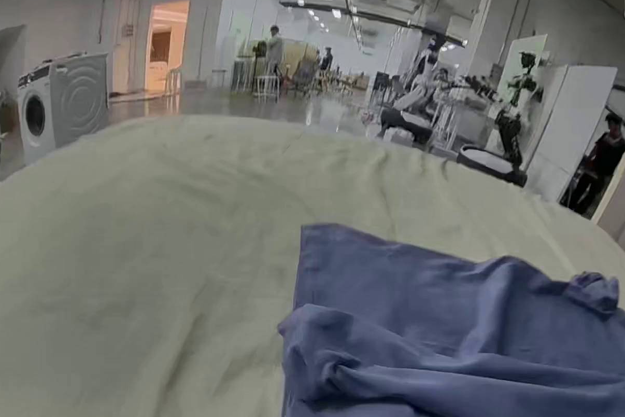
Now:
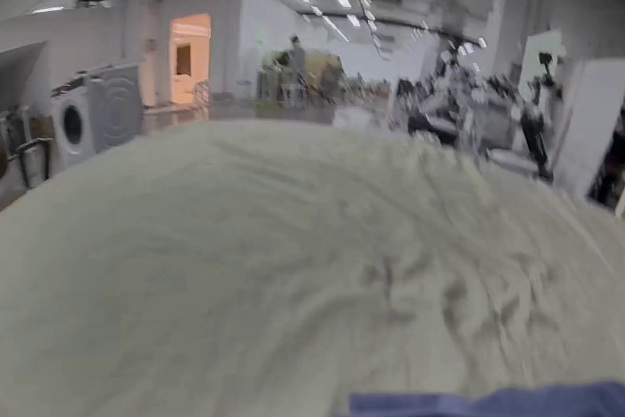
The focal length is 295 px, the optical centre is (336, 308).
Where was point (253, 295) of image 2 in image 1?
[123, 376]
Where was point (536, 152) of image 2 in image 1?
[511, 152]
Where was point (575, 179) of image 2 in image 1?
[549, 182]
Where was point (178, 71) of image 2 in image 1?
[153, 58]
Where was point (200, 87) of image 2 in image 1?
[173, 75]
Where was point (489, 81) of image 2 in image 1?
[467, 79]
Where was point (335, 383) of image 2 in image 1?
out of view
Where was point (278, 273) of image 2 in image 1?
[155, 342]
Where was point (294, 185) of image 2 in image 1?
[212, 205]
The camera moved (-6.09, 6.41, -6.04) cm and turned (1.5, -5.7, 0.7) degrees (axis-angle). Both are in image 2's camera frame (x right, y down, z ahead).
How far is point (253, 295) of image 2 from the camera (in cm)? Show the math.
Same point in image 1: (123, 376)
Lens distortion: too large to triangulate
Depth by eye ≈ 24.0 cm
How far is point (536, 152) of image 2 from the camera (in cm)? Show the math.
Same point in image 1: (511, 152)
Lens distortion: too large to triangulate
Depth by eye ≈ 224.0 cm
